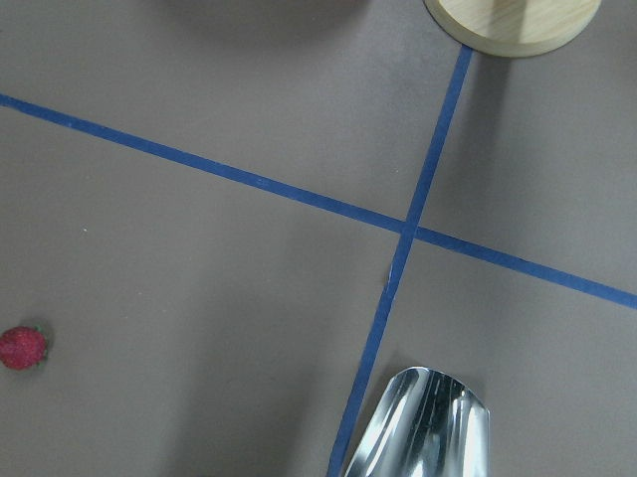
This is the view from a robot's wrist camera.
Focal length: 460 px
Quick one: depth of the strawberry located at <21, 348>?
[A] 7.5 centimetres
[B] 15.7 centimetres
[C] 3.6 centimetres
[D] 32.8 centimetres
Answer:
[D] 32.8 centimetres
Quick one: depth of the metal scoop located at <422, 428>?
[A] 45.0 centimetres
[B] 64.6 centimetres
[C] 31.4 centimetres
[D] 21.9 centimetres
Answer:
[C] 31.4 centimetres
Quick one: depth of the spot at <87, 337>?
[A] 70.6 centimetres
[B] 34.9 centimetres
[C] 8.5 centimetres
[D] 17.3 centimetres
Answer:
[B] 34.9 centimetres
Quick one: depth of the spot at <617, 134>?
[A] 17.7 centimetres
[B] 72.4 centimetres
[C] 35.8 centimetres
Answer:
[C] 35.8 centimetres
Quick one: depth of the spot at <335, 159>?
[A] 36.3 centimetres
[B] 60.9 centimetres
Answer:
[A] 36.3 centimetres
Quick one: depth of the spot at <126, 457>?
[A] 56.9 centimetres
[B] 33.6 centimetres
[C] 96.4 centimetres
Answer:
[B] 33.6 centimetres
